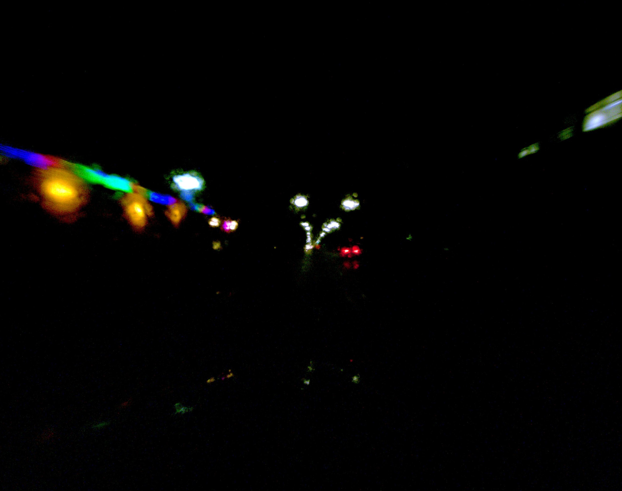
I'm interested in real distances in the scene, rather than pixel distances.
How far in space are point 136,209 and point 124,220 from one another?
41.3 inches

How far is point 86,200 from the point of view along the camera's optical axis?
10.3 meters

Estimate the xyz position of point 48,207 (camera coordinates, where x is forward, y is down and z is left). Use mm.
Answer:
(8655, -1620, 10464)

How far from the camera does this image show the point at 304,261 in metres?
24.2

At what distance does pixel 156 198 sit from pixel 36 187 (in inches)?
253

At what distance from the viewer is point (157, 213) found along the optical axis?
15110 mm

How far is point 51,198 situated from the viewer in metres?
8.78

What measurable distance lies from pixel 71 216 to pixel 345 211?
5949 cm

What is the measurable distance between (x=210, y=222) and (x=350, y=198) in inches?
851

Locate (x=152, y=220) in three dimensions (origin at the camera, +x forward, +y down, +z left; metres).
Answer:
(14.55, -1.84, 10.61)

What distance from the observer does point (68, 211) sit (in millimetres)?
9388

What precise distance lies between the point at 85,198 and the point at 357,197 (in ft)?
96.3

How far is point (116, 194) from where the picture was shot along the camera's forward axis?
1170 cm

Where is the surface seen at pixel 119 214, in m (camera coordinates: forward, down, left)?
(12.12, -1.86, 10.68)

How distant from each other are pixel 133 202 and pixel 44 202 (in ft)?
14.2

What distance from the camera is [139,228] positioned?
521 inches

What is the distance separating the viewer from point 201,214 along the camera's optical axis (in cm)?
1978

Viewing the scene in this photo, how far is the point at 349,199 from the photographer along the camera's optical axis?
33510mm
